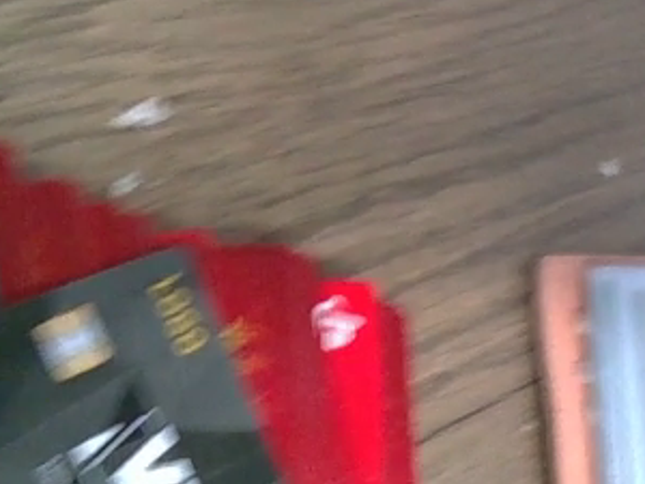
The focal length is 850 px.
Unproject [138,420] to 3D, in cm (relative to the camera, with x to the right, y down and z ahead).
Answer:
(-3.5, 3.4, 16.4)

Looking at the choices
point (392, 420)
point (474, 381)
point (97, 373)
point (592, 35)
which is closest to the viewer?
point (97, 373)

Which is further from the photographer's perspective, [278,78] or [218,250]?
[278,78]

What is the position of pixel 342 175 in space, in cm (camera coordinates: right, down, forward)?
(0.6, -1.6, 21.1)

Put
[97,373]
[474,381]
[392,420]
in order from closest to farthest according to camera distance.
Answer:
1. [97,373]
2. [392,420]
3. [474,381]

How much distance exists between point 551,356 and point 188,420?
0.107 metres

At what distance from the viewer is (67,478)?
157 mm

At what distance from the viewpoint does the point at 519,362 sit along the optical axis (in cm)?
22.5

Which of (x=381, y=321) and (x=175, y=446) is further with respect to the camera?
(x=381, y=321)

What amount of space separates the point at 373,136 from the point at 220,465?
9.2 centimetres

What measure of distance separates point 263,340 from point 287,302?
0.010 metres

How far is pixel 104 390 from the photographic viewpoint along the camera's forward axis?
16.3 centimetres

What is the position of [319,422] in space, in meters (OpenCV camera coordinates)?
(-0.001, 0.040, 0.183)

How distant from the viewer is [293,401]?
181mm

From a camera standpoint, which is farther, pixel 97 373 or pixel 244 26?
pixel 244 26

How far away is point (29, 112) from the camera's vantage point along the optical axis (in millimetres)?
180

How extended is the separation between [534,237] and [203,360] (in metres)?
0.108

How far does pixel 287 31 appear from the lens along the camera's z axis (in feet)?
0.693

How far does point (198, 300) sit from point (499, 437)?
0.093 metres

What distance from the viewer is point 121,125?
18.8 cm

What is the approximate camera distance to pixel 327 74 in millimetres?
214

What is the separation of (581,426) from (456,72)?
104mm

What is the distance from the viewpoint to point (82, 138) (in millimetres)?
184
